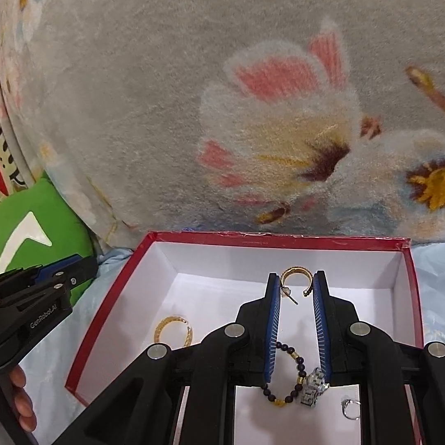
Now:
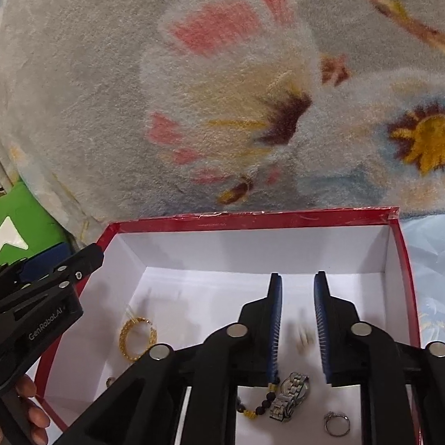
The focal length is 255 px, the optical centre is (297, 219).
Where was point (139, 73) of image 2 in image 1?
[199, 104]
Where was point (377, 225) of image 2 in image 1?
[392, 251]
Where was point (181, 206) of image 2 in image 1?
[218, 221]
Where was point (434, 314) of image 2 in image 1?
[432, 324]
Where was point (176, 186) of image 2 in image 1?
[218, 204]
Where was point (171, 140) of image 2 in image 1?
[221, 166]
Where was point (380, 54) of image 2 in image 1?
[408, 118]
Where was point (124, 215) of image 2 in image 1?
[158, 224]
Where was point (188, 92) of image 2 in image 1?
[245, 129]
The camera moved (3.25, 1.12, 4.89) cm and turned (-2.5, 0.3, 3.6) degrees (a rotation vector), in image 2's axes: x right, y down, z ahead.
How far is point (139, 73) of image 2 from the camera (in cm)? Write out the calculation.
In image 1: (199, 104)
Lens distortion: too large to triangulate
Depth by eye: about 15.8 cm
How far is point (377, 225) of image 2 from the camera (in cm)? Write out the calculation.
In image 1: (392, 251)
Lens distortion: too large to triangulate
Depth by eye: about 19.9 cm
